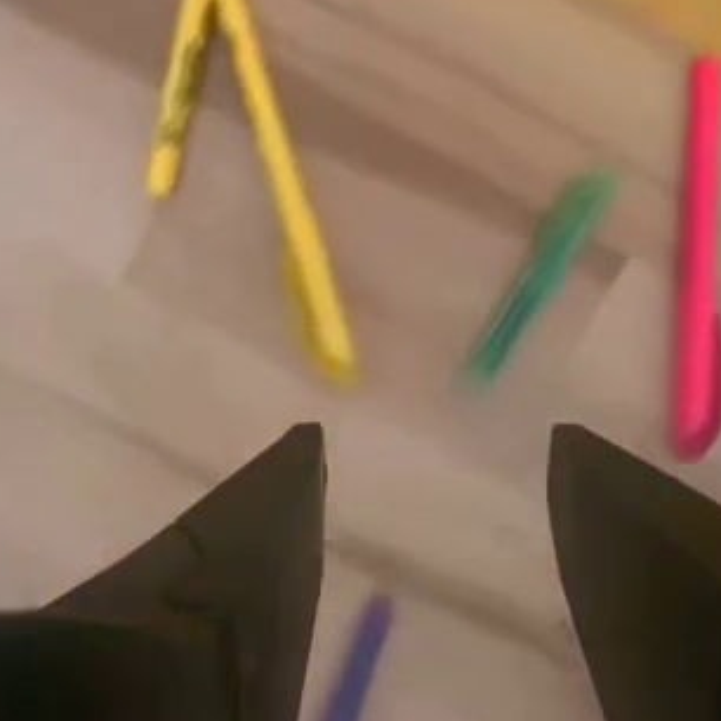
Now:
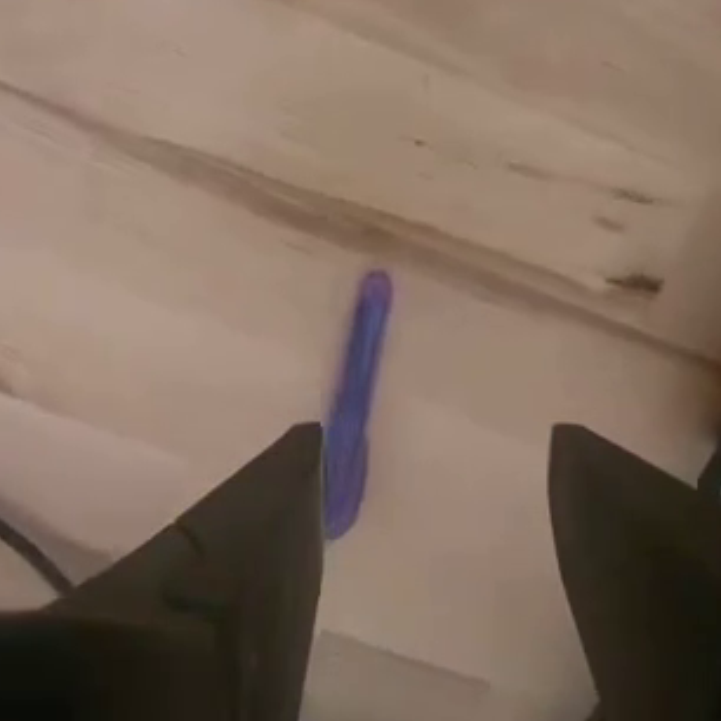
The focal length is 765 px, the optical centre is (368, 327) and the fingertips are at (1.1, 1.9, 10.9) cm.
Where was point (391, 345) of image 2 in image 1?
[388, 653]
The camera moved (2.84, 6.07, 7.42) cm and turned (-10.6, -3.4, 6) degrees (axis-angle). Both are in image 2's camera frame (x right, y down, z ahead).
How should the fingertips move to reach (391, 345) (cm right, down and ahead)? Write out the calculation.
Same point in image 1: (388, 653)
Lens distortion: small
With the camera's turn undone = (388, 653) rotated by (10.6, 3.4, -6) degrees = (456, 492)
Shift in y = 492 - 345 = 147 px
Pixels from centre = 492 - 327 = 165 px
Depth = (focal length * move down - pixels from centre * move ahead) / shift = (765 * 6.07 - 165 * 7.42) / 147 = (4643.55 - 1224.3) / 147 = 3419.25 / 147 = 23.3 cm
Right of the camera = (x - centre x) * depth / focal length = (391 - 368) * 23.3 / 765 = 0.7 cm
Down from the camera = (y - centre y) * depth / focal length = (345 - 327) * 23.3 / 765 = 0.5 cm
Offset = (right, down, depth) - fingertips = (0.7, 0.5, 23.3) - (1.1, 1.9, 10.9) = (-0.4, -1.4, 12.4) cm
Would closing now pinch that exact spot? no
